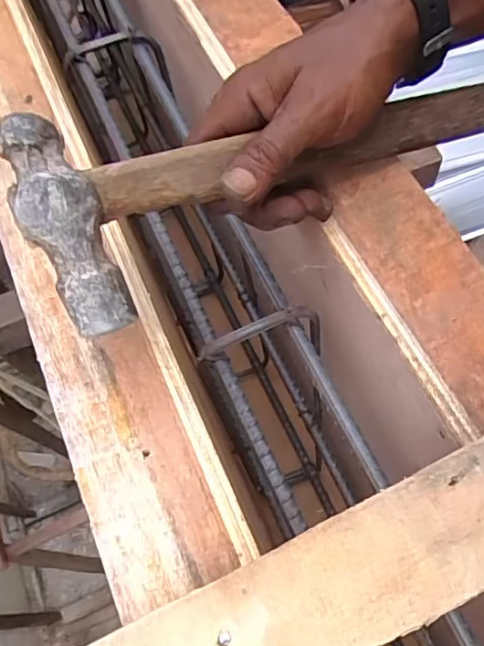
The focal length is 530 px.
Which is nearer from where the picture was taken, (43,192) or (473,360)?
(43,192)

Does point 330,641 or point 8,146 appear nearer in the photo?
point 330,641

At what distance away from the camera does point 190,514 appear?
0.25m

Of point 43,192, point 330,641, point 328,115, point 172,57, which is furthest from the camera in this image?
point 172,57

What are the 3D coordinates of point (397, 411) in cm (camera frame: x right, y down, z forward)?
(10.0, 5.8, 32.7)

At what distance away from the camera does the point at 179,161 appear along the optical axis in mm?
278

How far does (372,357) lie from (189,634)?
0.19 metres

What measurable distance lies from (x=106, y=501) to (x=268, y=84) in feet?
0.73

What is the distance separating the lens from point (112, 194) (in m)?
0.27

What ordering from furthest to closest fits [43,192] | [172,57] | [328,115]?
[172,57]
[328,115]
[43,192]

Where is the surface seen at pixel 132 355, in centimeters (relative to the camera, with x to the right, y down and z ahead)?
(-5.8, 2.0, 29.8)

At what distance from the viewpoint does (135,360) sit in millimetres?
297

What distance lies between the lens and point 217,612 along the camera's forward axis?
21.4 centimetres

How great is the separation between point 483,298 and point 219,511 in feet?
0.60

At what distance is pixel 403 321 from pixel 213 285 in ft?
1.61

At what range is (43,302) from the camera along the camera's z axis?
0.32 m

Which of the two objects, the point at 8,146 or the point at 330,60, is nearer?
the point at 8,146

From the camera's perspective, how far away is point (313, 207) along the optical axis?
307 mm

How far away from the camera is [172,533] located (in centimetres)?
25.0

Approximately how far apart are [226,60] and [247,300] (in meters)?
0.23

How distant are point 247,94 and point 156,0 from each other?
0.26 m

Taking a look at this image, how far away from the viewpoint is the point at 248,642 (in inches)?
8.14

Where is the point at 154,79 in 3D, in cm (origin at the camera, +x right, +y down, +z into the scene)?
(-6.7, -19.1, 46.4)
